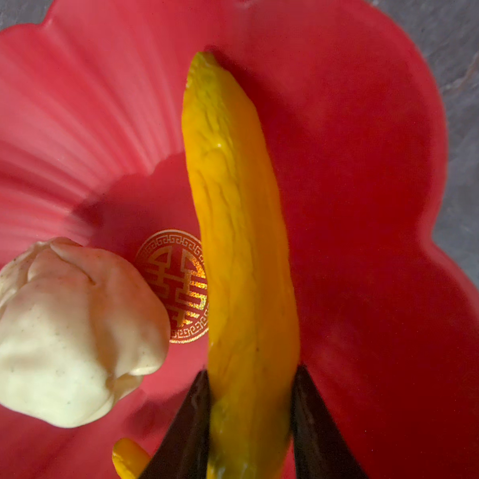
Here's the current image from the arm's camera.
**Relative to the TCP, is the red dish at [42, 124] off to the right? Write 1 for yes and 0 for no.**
0

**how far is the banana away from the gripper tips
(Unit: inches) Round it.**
2 inches

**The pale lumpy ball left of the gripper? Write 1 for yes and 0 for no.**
1

